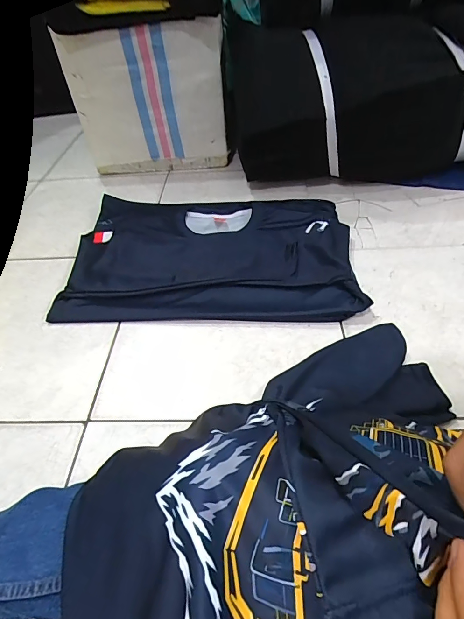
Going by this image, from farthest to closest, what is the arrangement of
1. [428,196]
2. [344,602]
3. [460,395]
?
1. [428,196]
2. [460,395]
3. [344,602]

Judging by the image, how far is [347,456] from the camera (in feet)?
0.876

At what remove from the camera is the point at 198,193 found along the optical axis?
3.160ft

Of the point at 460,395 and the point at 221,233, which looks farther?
the point at 221,233

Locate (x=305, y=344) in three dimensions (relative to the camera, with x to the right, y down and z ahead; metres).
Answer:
(0.123, 0.058, 0.597)

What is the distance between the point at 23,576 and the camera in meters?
0.312

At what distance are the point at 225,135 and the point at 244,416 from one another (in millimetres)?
845

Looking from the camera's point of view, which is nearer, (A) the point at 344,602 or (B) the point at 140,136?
(A) the point at 344,602

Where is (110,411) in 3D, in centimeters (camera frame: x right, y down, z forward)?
(-17.9, 15.1, 52.5)

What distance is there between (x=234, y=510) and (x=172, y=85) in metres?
0.957

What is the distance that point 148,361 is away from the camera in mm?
594

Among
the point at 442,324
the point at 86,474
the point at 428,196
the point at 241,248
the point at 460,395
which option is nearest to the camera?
the point at 86,474

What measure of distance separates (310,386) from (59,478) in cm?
35.6

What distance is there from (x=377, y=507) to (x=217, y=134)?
0.973m

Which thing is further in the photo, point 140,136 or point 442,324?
point 140,136

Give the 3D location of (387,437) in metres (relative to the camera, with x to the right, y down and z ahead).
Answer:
(0.140, 0.115, 0.320)

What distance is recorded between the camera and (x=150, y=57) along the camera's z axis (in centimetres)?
84.1

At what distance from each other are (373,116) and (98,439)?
3.022 ft

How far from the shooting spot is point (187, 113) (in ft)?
3.086

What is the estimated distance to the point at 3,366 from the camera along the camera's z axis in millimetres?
587

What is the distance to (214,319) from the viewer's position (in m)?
0.646

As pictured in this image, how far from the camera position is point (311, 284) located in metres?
0.649

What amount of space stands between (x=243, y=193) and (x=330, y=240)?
0.340m
